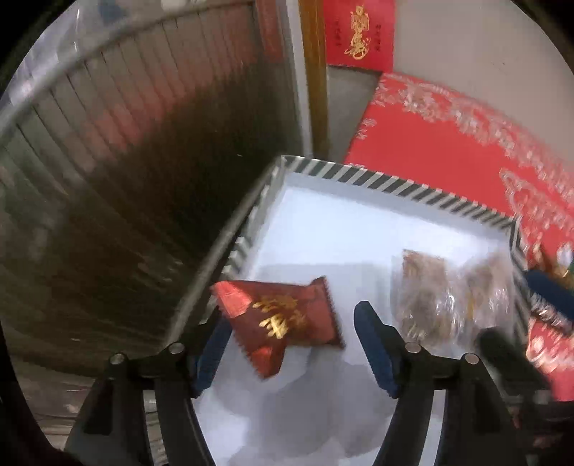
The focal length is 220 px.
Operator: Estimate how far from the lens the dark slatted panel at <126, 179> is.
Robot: 19.3 centimetres.
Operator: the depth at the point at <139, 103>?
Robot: 16.3 centimetres.
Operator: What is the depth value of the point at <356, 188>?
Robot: 16.9 centimetres.
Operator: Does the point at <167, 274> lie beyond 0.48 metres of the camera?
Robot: No.
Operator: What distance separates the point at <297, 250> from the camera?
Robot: 16.6 centimetres.
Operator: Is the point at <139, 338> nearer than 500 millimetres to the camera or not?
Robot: Yes.
